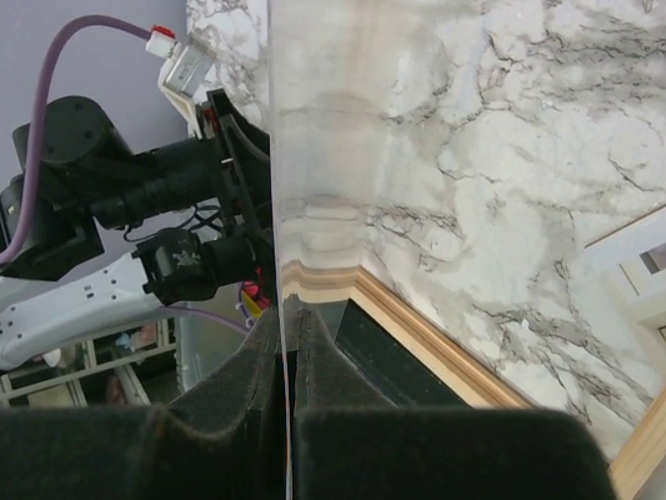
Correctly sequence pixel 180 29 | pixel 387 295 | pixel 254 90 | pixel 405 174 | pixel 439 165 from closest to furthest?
1. pixel 439 165
2. pixel 405 174
3. pixel 387 295
4. pixel 254 90
5. pixel 180 29

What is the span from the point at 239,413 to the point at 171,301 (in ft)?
1.78

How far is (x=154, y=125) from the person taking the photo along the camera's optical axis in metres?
0.80

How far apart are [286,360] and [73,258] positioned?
1.229ft

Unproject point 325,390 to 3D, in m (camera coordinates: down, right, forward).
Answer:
(0.024, -0.001, 0.083)

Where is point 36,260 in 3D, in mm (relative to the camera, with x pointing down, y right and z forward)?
(9, -243, 391)

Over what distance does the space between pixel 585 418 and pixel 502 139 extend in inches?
7.54

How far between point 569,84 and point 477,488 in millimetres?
309

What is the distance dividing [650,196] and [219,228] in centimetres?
52.5

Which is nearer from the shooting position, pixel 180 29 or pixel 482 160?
pixel 482 160

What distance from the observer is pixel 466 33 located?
33.6 cm

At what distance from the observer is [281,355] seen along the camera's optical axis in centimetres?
10.1

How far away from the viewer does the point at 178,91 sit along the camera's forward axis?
378 millimetres

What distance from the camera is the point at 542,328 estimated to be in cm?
33.7

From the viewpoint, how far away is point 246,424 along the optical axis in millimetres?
62

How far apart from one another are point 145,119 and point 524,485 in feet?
2.78

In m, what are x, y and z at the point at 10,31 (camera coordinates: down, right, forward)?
(-0.288, -0.425, 0.626)

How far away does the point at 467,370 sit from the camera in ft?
1.26

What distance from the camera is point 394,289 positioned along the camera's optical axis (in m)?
0.45

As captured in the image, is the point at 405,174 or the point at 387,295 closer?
the point at 405,174

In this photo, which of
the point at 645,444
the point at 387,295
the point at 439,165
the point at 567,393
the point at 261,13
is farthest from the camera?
the point at 261,13

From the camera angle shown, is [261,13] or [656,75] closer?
[656,75]

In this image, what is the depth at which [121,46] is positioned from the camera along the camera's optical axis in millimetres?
712
